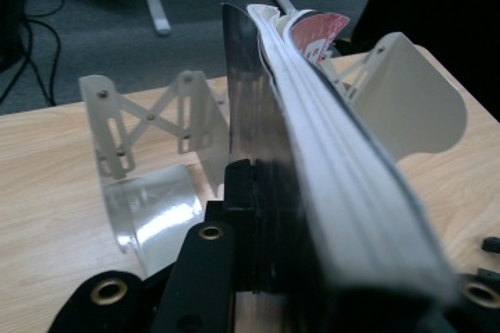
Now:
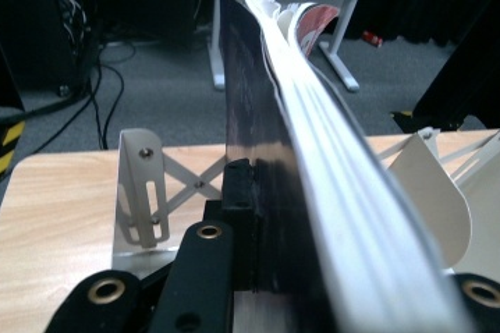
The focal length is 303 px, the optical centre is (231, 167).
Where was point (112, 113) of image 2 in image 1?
[54, 73]
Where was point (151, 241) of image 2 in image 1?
[120, 173]
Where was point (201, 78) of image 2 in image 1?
[141, 25]
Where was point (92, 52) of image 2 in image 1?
[14, 5]
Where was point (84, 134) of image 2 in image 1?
[29, 99]
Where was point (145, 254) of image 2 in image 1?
[117, 184]
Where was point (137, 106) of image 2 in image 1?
[79, 62]
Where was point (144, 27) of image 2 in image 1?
out of view
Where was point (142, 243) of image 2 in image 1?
[114, 175]
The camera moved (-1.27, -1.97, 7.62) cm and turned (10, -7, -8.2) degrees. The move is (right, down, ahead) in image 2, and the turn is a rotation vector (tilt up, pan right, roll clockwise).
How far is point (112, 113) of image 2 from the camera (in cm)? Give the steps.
In image 1: (54, 73)
Lens distortion: small
Corrected for the turn = (54, 73) rotated by (-10, 7, 8.2) degrees = (116, 113)
Disparity in x = 116 − 112 = 4 px, too small to triangulate
Depth by eye ≈ 132.1 cm
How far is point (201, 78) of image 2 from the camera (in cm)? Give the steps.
In image 1: (141, 25)
Lens distortion: small
Corrected for the turn = (141, 25) rotated by (-10, 7, 8.2) degrees = (200, 80)
Disparity in y = 80 − 78 = 2 px, too small to triangulate
Depth by eye ≈ 155.7 cm
